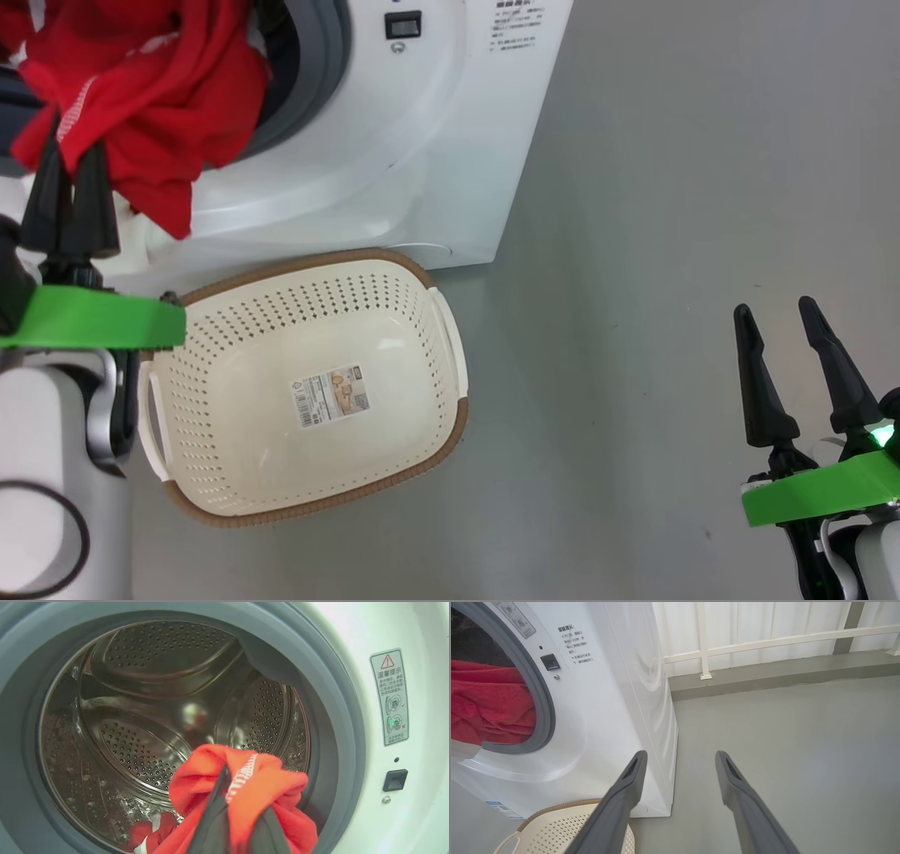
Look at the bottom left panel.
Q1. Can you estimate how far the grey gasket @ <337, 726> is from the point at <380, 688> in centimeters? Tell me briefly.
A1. Just about 4.1 centimetres.

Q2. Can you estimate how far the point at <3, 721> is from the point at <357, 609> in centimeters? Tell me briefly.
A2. Just about 26.8 centimetres.

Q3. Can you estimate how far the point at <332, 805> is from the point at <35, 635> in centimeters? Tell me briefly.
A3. Just about 25.6 centimetres.

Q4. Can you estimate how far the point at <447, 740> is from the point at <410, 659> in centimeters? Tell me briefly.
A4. Just about 8.8 centimetres.

